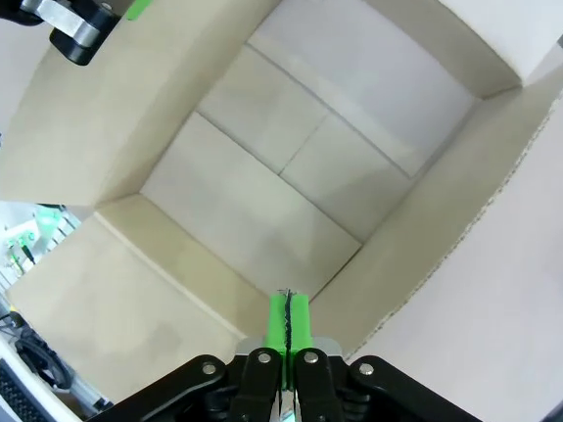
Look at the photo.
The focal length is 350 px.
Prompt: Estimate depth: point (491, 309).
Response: 0.392 meters

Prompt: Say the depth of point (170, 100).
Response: 0.319 meters

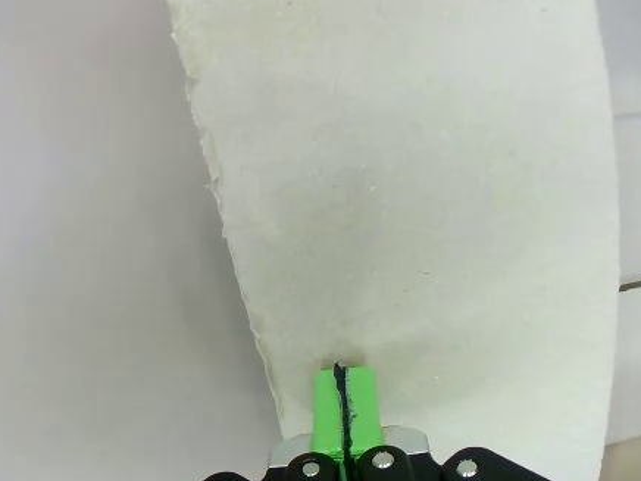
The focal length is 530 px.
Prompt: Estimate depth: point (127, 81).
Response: 0.255 meters

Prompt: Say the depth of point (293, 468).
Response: 0.104 meters

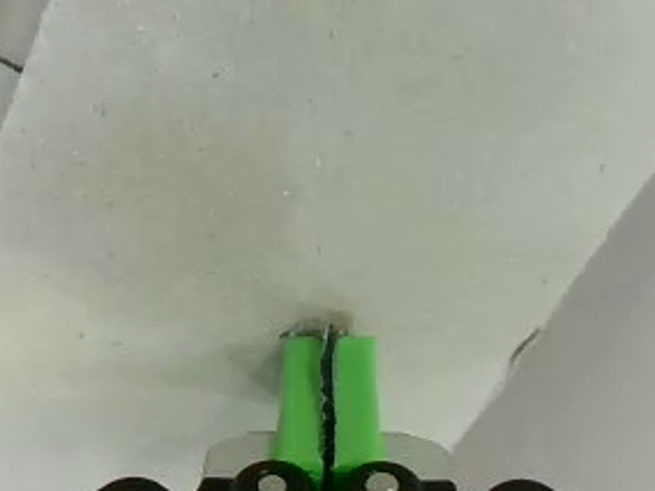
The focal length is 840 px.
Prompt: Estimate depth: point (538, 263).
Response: 0.141 meters

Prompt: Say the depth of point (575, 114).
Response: 0.129 meters

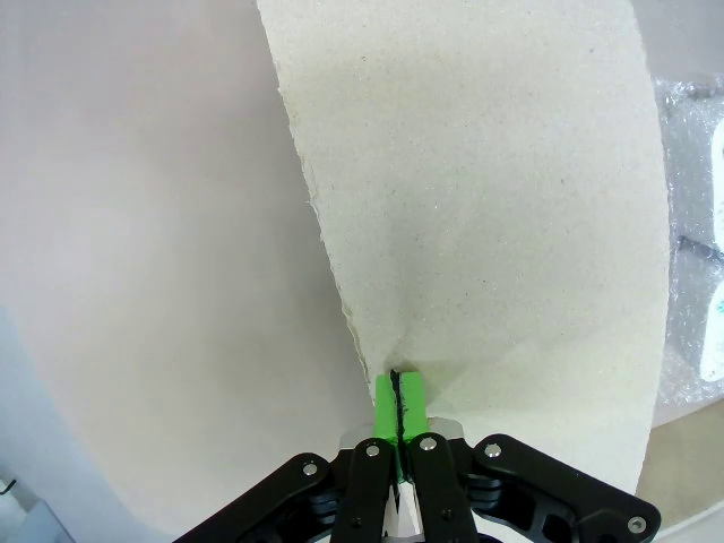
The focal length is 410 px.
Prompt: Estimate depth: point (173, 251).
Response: 0.250 meters

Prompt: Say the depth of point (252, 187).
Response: 0.229 meters

